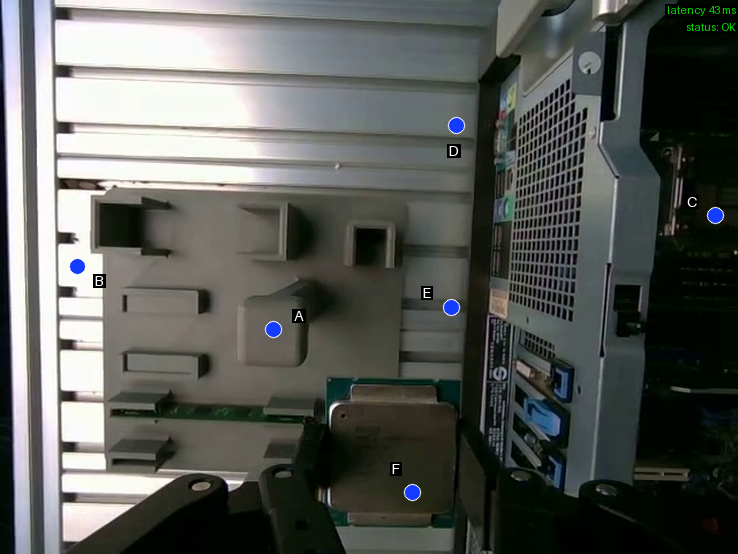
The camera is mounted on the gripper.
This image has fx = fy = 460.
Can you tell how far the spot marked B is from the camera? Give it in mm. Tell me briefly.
Close to 338 mm.

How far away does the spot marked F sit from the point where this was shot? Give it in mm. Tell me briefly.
Around 152 mm.

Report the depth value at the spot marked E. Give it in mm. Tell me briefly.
Close to 342 mm.

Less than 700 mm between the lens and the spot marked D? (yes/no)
Yes.

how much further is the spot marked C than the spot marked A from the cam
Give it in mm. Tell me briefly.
The gap is 124 mm.

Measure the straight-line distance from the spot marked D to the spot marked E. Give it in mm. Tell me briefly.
Approximately 133 mm.

